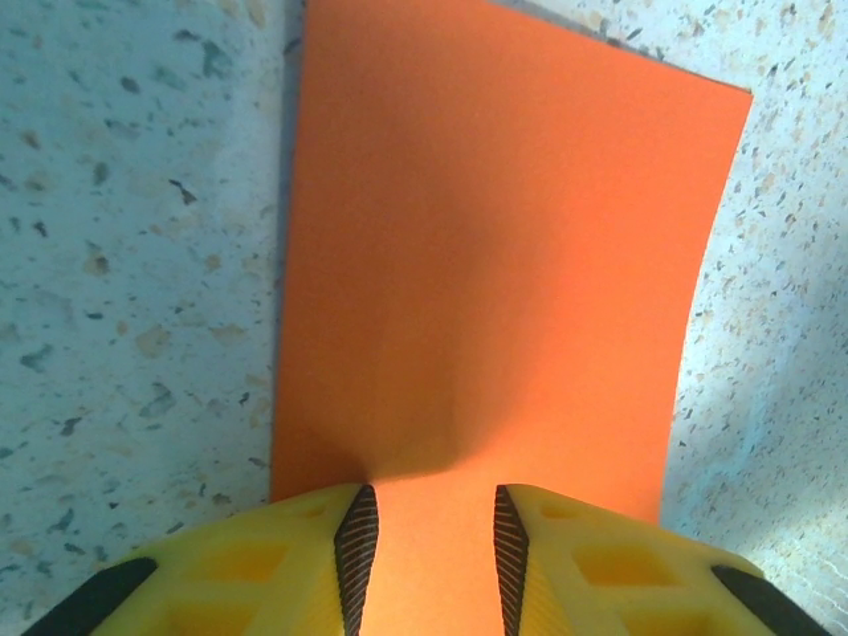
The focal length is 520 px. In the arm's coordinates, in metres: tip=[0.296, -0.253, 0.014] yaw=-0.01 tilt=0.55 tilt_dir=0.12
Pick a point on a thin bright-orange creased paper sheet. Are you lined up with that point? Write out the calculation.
Thin bright-orange creased paper sheet: at (508, 186)
Where the gripper would land: (418, 491)
Error right in the picture: about 0.017 m
Error up in the picture: about 0.054 m
Picture right, in the arm's axes = (cos(yaw), sin(yaw)) = (cos(-0.01), sin(-0.01)) = (1.000, -0.010)
Picture up, in the arm's axes = (-sin(yaw), cos(yaw)) = (0.010, 1.000)
Move = error right * picture right + error up * picture up = 0.017 * (1.000, -0.010) + 0.054 * (0.010, 1.000) = (0.018, 0.054) m
Goal = tip + move = (0.296, -0.253) + (0.018, 0.054) = (0.314, -0.199) m
Length of the move = sqrt(0.018^2 + 0.054^2) = 0.057 m
Lined up (within 0.02 m)? 0.057 >= 0.02, so no
